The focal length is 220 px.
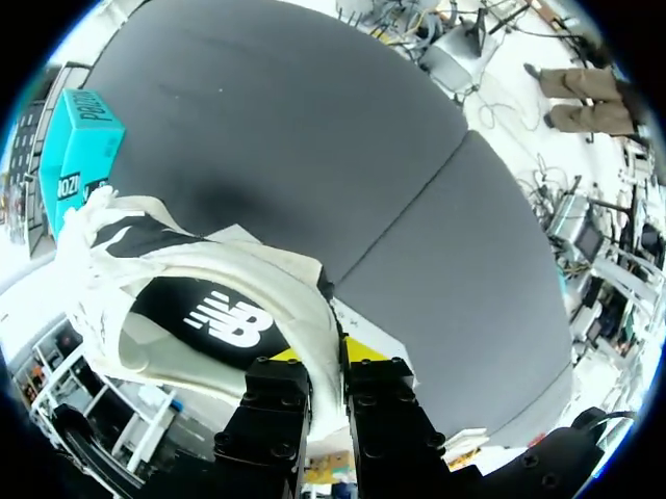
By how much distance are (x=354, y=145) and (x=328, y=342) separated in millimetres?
275

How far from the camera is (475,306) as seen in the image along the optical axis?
358 millimetres

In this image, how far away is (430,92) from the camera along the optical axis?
0.251m

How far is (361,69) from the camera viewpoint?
0.805 ft

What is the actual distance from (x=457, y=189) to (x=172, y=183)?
486 mm

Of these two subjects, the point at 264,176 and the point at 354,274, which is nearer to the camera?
the point at 264,176

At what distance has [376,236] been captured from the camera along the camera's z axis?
324 millimetres

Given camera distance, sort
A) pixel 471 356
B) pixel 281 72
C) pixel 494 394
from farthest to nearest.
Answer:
1. pixel 494 394
2. pixel 471 356
3. pixel 281 72

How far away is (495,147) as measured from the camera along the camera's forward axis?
0.902 m

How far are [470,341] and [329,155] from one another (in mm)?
463

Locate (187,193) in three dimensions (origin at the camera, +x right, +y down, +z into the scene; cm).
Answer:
(-24.7, -10.6, 30.9)

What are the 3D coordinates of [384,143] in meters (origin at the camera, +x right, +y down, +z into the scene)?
(0.076, -0.161, 0.283)

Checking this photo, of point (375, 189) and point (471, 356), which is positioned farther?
point (471, 356)

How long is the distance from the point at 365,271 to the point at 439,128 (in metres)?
0.260

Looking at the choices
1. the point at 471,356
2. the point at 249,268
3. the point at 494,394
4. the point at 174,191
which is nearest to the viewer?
the point at 249,268

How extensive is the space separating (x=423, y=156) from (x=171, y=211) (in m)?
0.437

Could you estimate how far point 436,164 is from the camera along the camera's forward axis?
28.8cm

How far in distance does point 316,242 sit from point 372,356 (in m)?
0.249

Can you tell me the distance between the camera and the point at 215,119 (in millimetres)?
271

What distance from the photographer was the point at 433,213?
12.24 inches

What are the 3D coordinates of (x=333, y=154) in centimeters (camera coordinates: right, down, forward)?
(0.2, -14.4, 29.0)

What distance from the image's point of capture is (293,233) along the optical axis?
1.071 feet

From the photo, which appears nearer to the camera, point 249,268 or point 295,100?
point 249,268
